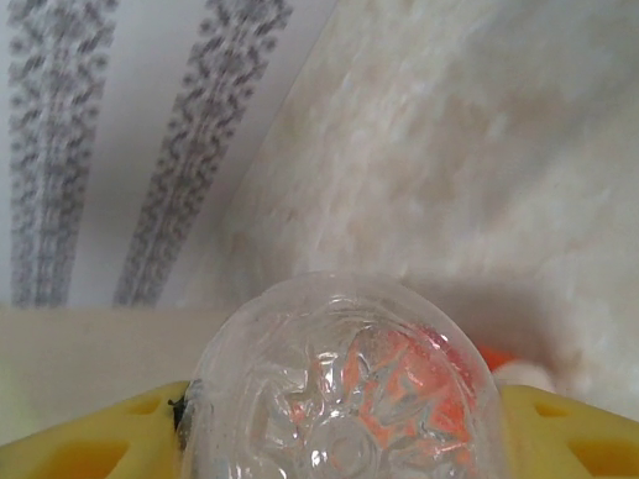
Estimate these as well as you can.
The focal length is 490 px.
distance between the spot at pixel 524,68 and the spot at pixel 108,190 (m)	0.468
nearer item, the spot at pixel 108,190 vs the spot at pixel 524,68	spot at pixel 524,68
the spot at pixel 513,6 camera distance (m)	0.257
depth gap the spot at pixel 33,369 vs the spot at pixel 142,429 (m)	0.233
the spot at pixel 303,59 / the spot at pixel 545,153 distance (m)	0.288
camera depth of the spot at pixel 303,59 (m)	0.463
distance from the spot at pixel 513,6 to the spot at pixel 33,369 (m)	0.354
